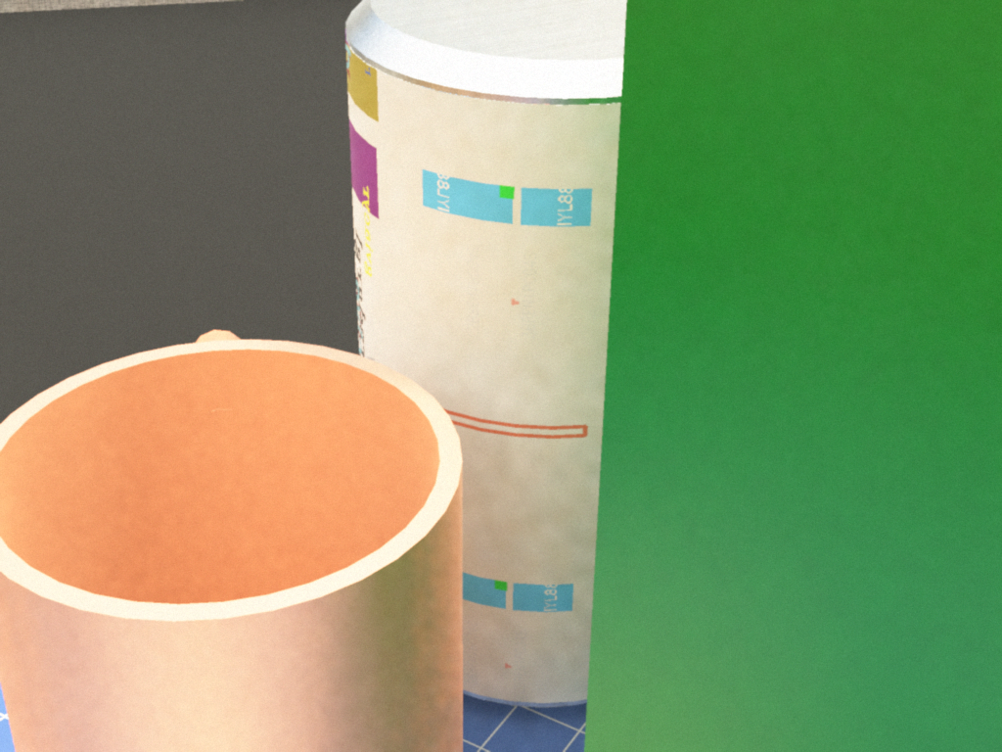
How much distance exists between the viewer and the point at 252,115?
9.866 feet

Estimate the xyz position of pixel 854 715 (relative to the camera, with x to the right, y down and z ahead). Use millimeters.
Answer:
(36, 34, 148)

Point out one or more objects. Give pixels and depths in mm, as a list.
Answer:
- mug (229, 522): 243 mm

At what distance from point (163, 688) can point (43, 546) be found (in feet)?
0.17

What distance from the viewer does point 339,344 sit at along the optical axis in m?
2.21

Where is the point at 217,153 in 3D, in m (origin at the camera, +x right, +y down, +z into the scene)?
(-0.545, -0.428, 2.834)

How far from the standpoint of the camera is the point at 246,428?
23.4cm

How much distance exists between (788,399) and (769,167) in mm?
22

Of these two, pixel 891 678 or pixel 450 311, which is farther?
pixel 450 311

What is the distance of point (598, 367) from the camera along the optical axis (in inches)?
8.97

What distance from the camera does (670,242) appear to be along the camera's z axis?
131 mm

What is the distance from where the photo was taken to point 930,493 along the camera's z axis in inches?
5.23

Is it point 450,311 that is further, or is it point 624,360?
point 450,311

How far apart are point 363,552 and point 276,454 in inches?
0.85

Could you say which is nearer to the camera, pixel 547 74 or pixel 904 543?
pixel 904 543

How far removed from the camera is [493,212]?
0.21 meters

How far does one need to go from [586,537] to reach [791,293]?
121 millimetres

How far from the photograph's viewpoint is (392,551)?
184mm
